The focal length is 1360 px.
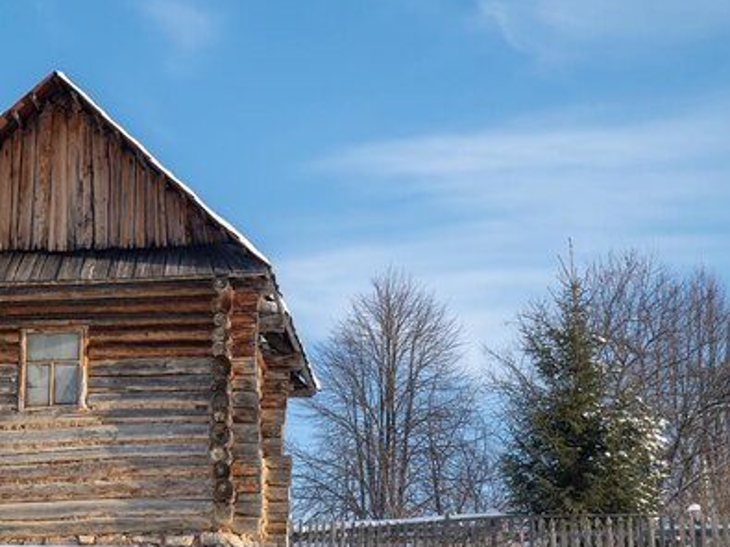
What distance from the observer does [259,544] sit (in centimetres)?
2139

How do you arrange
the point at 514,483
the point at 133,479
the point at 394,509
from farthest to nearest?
the point at 394,509 → the point at 514,483 → the point at 133,479

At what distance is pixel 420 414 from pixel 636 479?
1678cm

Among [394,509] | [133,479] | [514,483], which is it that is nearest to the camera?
[133,479]

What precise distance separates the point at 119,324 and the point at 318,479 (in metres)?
25.2

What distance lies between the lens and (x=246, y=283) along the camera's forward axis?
805 inches

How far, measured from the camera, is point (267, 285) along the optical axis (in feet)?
67.2

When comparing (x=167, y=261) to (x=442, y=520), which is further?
(x=442, y=520)

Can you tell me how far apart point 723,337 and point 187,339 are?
29619 mm

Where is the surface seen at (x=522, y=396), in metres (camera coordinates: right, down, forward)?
(4.10, 3.21, 35.74)

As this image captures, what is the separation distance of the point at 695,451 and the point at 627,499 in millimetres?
14020

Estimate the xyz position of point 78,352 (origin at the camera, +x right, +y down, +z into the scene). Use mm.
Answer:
(-4323, 1187, 20254)

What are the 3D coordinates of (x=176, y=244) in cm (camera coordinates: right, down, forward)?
(-291, -44, 2085)

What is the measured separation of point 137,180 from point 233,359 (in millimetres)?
3309

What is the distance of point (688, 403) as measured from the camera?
143ft

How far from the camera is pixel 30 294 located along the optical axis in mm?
20322

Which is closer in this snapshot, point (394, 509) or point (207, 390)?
point (207, 390)

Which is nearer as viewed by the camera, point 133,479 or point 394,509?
point 133,479

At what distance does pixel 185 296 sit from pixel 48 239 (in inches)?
97.3

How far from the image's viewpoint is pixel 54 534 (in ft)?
65.3

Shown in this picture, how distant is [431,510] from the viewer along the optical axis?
4559 centimetres

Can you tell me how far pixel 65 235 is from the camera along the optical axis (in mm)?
20992

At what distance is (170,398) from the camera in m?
20.2
